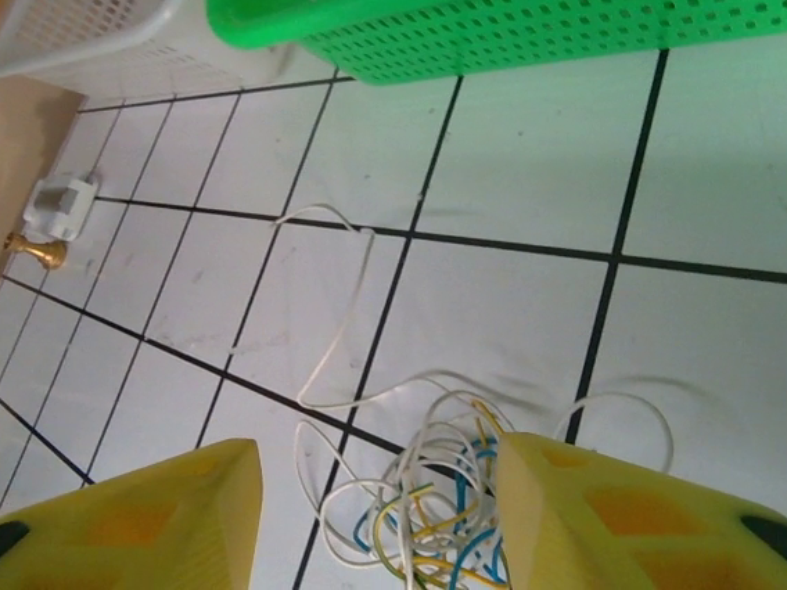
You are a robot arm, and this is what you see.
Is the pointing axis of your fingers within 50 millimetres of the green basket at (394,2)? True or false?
False
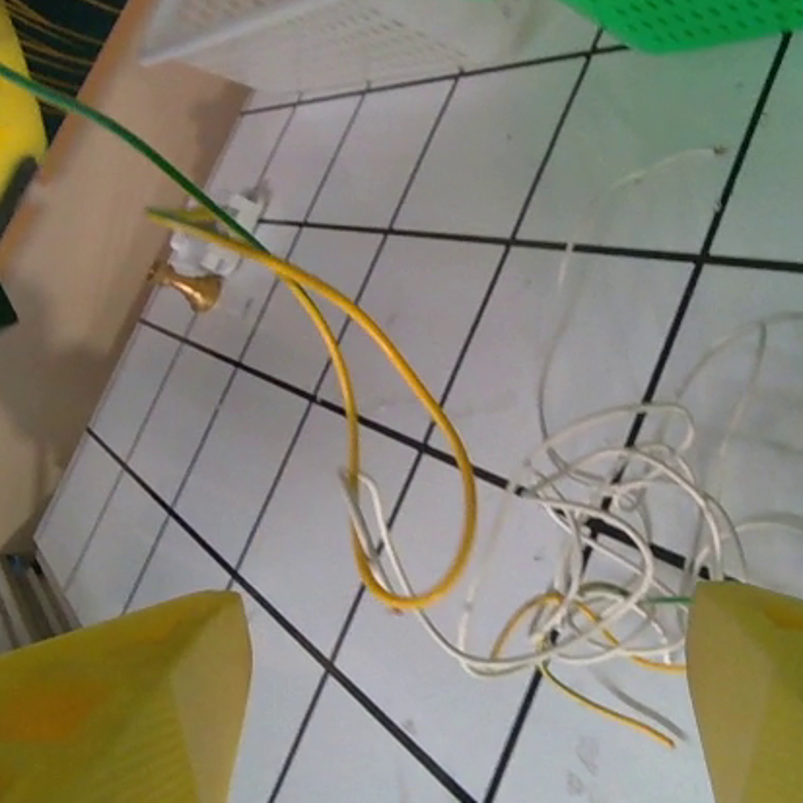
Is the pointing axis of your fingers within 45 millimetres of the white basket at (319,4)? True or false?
False
